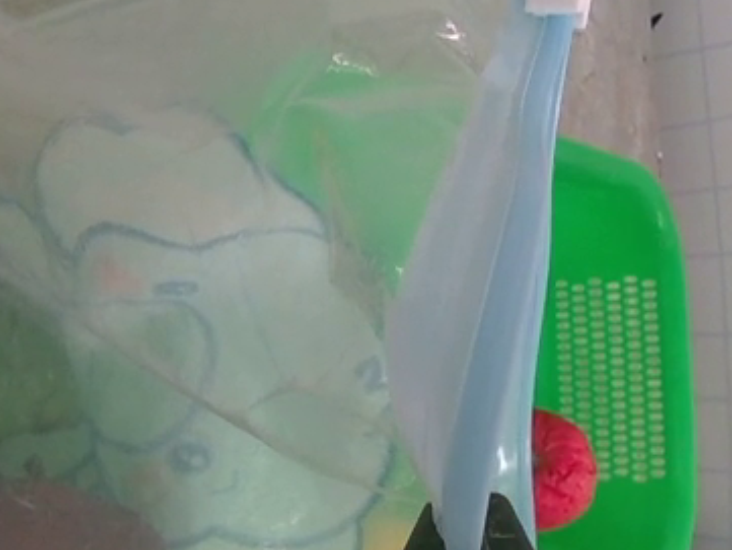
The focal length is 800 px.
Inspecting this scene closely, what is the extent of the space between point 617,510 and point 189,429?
295 millimetres

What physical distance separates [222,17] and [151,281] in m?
0.13

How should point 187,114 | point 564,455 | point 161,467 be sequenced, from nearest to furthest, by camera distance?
1. point 161,467
2. point 187,114
3. point 564,455

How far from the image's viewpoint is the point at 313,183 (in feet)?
1.30

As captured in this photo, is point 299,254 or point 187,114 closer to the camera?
point 187,114

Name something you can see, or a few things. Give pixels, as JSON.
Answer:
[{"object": "light-blue zipper", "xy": [520, 220]}]

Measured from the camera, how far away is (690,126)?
2.587 ft

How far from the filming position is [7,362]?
0.31 meters

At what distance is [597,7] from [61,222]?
0.51m

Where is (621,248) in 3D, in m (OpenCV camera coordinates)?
(0.166, -0.017, 0.502)

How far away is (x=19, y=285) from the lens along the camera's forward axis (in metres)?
0.32

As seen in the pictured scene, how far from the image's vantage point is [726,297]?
753 millimetres

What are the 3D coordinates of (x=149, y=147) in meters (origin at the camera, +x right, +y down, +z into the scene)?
(-0.092, -0.055, 0.351)

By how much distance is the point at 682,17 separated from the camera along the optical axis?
0.80 metres

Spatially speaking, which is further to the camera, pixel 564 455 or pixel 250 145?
pixel 564 455

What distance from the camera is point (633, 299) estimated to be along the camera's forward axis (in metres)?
0.50

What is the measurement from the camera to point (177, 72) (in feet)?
1.21

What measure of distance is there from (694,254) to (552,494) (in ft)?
1.43
